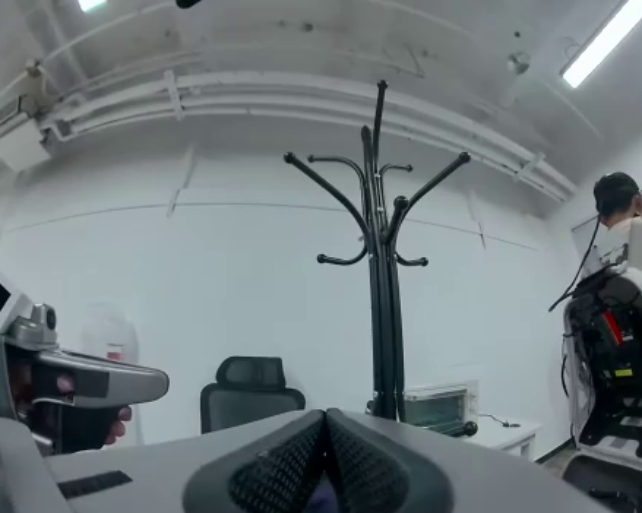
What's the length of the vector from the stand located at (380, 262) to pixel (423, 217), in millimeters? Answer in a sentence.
The 3D distance between the stand located at (380, 262) and pixel (423, 217) comes to 1613 millimeters.
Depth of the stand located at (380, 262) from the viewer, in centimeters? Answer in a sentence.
The estimated depth of the stand located at (380, 262) from the camera is 40.0 centimeters.
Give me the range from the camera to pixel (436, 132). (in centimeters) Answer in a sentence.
The distance from the camera to pixel (436, 132) is 163.1 centimeters.
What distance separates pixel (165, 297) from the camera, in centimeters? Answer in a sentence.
Seen from the camera, pixel (165, 297) lies at a depth of 119.8 centimeters.
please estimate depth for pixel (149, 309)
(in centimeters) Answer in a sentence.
Looking through the camera, pixel (149, 309) is about 115.1 centimeters away.
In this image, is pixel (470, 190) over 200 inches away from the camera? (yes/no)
no
